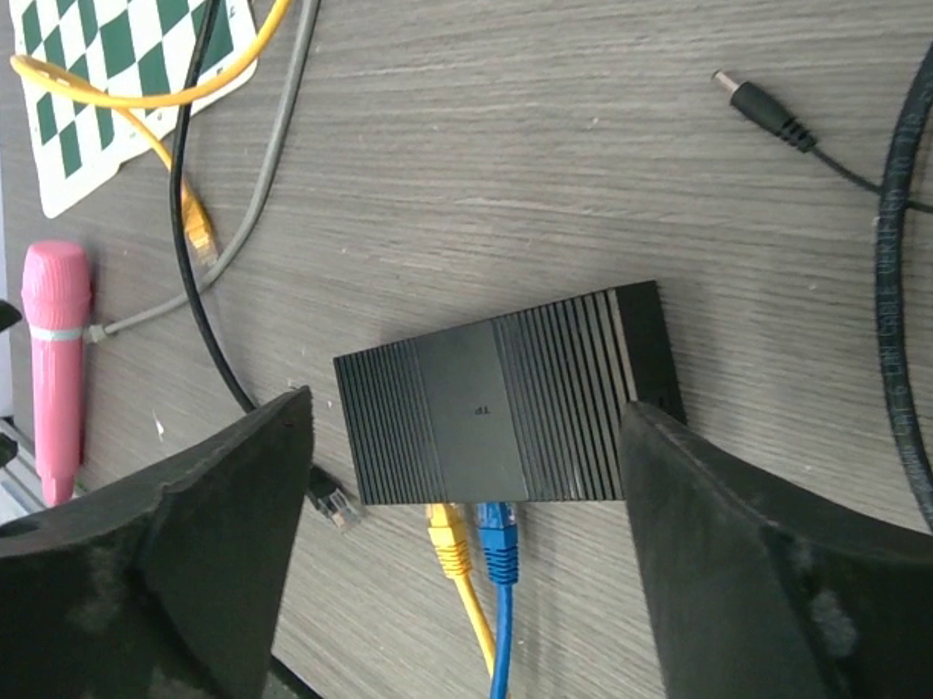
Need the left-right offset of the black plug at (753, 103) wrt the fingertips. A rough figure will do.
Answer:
8 centimeters to the right
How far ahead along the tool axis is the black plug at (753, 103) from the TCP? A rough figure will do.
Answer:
about 9 centimeters
